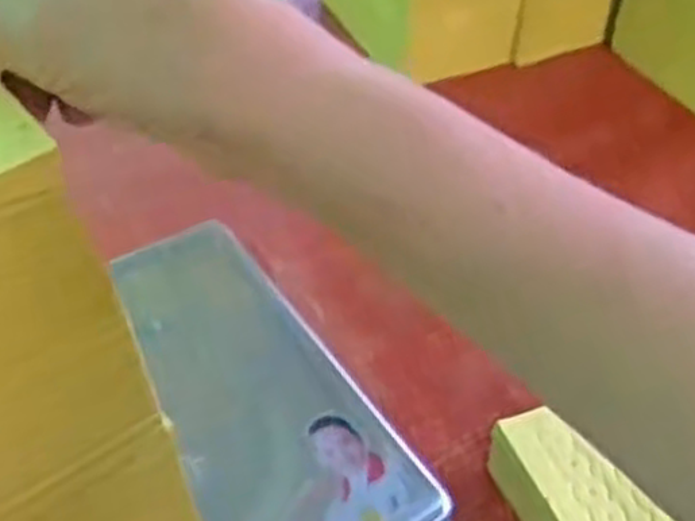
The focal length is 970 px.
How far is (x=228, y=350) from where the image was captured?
49.2 cm

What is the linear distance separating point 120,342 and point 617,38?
0.68 metres

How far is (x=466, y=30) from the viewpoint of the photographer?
81.1 centimetres

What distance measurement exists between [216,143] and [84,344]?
3.47 inches

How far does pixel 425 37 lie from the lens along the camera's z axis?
0.79 m

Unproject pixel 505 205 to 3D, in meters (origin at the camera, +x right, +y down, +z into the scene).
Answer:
(0.042, -0.014, 0.254)

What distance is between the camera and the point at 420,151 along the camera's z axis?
249 mm

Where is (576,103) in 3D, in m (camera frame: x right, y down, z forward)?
(0.207, -0.141, 0.864)

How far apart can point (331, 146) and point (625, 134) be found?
0.66 m

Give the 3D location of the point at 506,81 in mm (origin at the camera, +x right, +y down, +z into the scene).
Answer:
(145, -161, 871)

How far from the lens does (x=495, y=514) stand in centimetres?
57.2

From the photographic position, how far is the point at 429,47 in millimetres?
802

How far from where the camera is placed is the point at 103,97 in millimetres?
251

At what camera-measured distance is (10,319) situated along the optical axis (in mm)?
282

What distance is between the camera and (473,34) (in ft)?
2.68
